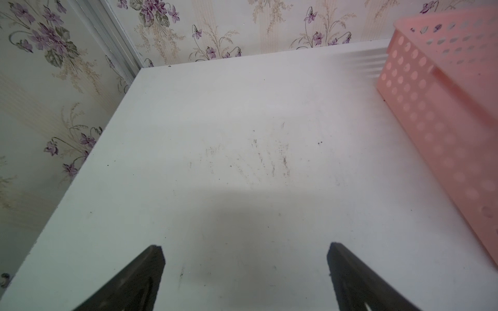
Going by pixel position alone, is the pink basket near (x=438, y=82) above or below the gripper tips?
Above.
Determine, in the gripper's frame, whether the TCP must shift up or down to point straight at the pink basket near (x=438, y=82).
Up.
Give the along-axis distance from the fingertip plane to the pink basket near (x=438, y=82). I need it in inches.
Around 4.5 inches.
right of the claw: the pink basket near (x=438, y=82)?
Yes.
